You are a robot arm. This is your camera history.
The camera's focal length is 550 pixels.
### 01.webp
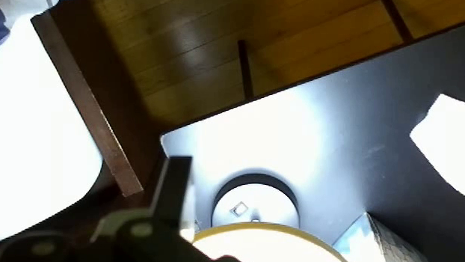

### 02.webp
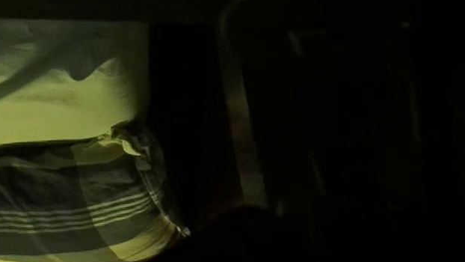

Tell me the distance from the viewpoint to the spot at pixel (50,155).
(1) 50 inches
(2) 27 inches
2

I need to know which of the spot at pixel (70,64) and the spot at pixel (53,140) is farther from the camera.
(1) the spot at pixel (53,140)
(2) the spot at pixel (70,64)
1

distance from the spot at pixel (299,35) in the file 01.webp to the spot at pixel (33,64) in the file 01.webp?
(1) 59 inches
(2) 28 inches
2

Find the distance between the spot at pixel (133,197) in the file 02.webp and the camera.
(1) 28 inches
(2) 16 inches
1

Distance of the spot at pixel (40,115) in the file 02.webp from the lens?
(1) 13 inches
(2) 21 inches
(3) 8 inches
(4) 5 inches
2

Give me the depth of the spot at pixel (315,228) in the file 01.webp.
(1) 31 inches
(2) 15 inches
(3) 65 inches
1

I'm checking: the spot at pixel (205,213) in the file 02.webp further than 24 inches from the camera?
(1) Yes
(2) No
1

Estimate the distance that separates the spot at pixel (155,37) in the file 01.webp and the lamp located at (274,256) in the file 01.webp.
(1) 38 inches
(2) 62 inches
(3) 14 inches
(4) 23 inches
1

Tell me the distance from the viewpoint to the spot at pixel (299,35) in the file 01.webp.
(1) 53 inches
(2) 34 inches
1

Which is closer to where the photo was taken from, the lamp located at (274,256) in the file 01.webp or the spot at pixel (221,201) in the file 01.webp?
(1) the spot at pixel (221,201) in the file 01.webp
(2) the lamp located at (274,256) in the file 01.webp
2

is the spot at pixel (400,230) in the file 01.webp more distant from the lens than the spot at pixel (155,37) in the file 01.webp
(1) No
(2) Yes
1

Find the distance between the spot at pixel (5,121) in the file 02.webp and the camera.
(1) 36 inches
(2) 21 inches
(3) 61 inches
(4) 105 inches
2

